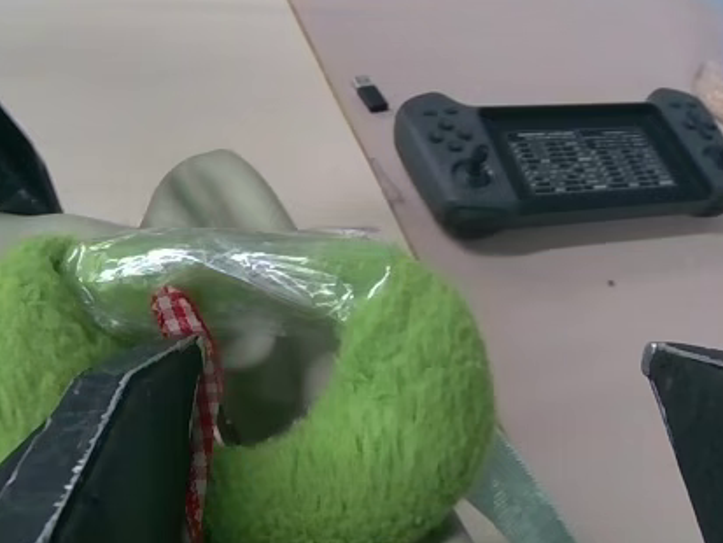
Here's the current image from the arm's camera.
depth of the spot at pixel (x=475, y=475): 9.6 cm
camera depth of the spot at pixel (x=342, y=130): 41.9 cm
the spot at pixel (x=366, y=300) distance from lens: 9.9 cm
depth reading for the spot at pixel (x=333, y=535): 9.2 cm
